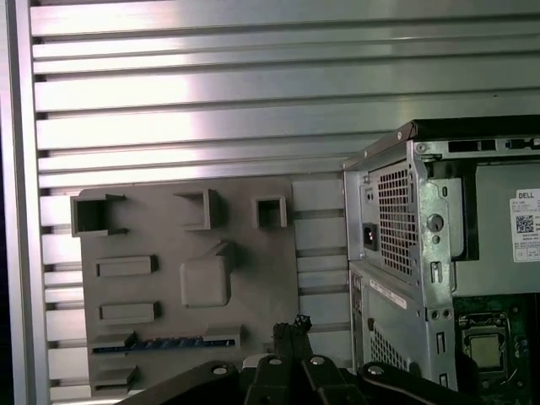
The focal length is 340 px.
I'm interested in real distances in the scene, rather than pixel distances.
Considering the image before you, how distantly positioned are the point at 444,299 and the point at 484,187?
7.0 cm

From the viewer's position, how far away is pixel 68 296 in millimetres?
344

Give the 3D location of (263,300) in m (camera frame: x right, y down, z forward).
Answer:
(-0.005, 0.096, 0.342)

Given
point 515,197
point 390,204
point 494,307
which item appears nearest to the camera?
point 515,197

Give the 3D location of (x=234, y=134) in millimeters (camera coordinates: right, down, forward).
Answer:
(-35, -75, 348)

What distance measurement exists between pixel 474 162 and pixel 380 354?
0.512 feet

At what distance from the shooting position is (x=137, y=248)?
339 millimetres

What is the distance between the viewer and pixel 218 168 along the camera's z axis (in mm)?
348

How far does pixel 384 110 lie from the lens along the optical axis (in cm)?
35.1

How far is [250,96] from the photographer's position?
0.348 metres

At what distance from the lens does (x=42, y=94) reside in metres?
0.347

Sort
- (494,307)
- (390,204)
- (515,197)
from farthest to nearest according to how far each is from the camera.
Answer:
1. (494,307)
2. (390,204)
3. (515,197)

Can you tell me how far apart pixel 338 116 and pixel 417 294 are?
8.62 inches

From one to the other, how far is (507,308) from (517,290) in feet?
0.586

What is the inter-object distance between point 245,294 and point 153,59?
262 millimetres

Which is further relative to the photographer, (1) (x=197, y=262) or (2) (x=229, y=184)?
(2) (x=229, y=184)

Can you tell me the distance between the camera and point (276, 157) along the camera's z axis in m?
0.349

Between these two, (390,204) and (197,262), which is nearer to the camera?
(197,262)

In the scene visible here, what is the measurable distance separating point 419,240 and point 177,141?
0.848ft

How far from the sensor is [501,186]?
193mm

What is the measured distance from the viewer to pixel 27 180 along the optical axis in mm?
345

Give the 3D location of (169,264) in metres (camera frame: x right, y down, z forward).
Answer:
(-0.101, 0.058, 0.339)

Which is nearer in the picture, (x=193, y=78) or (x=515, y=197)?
(x=515, y=197)
